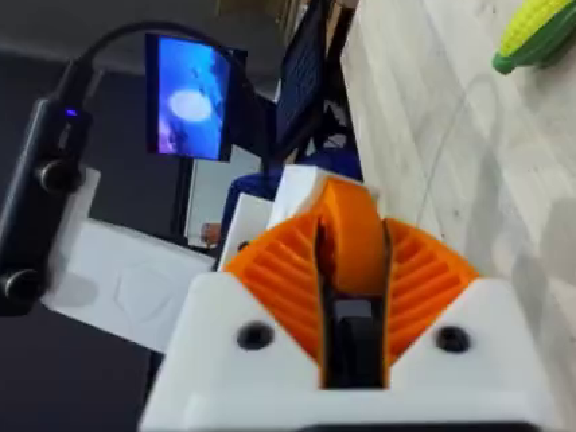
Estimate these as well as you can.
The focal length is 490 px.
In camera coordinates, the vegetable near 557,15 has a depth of 26 cm.
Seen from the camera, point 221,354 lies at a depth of 9 cm.
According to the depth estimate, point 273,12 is 220 cm from the camera.
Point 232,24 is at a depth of 227 cm.
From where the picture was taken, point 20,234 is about 29 cm away.
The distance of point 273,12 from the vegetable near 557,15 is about 210 cm.
